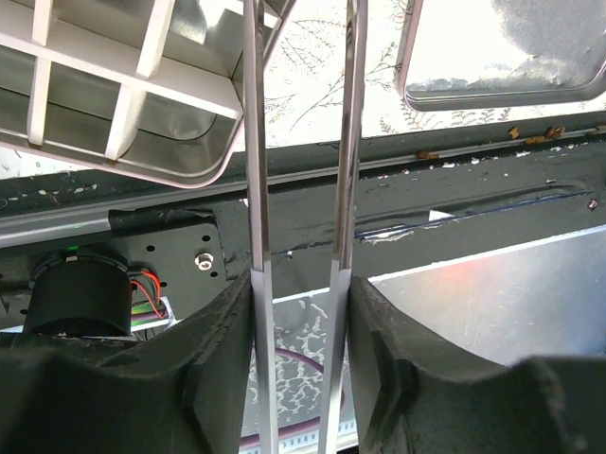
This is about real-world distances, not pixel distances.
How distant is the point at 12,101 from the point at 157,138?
0.237 feet

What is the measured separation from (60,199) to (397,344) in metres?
0.280

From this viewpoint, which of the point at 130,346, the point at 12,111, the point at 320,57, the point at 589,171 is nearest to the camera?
the point at 12,111

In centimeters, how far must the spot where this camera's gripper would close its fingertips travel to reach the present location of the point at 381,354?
7.1

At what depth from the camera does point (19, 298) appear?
0.298 m

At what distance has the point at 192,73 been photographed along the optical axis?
0.218 meters

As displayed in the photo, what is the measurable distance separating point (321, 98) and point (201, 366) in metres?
0.230

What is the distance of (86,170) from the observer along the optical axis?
0.275m

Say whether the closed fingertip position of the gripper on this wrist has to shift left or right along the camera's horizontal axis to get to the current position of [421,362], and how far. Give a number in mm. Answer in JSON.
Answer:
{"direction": "right", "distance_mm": 20}

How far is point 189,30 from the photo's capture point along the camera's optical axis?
220mm

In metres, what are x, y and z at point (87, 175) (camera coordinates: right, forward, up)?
(-0.146, 0.278, 0.035)

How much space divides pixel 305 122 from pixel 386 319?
8.01 inches

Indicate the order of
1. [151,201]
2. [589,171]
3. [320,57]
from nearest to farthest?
1. [320,57]
2. [151,201]
3. [589,171]

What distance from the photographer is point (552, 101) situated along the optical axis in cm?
31.6

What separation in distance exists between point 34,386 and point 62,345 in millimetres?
207

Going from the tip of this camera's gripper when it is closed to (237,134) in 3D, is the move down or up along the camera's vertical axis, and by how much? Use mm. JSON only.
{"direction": "up", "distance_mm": 67}

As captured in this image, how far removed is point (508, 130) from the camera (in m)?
0.351

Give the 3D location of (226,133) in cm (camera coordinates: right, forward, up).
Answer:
(-4.2, 22.8, 5.2)

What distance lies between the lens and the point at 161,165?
22.3 centimetres

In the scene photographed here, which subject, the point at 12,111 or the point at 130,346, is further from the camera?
the point at 130,346

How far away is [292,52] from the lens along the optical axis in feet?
0.800

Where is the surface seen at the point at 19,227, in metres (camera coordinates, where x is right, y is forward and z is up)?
(-0.190, 0.274, 0.000)

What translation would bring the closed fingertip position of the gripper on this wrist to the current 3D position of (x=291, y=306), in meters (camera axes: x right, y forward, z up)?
(-0.012, 0.249, -0.058)

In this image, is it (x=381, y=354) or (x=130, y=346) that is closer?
(x=381, y=354)

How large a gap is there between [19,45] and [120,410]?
173 mm

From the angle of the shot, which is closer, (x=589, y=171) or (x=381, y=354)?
(x=381, y=354)

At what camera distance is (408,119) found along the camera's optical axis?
0.298 metres
